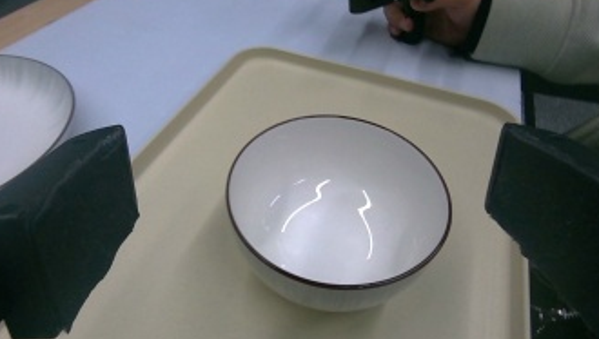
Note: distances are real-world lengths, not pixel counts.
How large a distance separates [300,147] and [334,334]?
108mm

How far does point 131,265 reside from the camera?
232 millimetres

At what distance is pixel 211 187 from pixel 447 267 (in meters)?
0.164

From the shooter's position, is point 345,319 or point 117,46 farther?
point 117,46

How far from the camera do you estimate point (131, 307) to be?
215mm

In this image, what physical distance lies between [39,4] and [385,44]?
0.449 metres

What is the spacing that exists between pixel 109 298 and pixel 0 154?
157 millimetres

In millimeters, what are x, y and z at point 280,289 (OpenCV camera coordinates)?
(-9, 56, 184)

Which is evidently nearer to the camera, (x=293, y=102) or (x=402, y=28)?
(x=293, y=102)

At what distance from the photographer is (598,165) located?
2.84 inches

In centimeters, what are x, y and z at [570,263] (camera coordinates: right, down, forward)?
(4.9, 1.7, 7.3)

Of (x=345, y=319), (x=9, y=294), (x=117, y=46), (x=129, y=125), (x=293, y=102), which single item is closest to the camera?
(x=9, y=294)

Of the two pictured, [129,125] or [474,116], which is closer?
[129,125]

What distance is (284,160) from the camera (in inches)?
9.38

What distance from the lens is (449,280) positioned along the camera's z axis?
0.794 feet

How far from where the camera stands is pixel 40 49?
38.8 centimetres

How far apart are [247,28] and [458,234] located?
0.321 m

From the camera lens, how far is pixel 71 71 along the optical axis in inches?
14.38

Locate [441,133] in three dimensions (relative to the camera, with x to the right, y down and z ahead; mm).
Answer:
(120, -31, 336)

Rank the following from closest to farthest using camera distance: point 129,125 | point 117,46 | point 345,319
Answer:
point 345,319 → point 129,125 → point 117,46

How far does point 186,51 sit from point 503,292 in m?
0.352

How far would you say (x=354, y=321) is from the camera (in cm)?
22.0

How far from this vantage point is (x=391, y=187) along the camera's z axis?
238mm
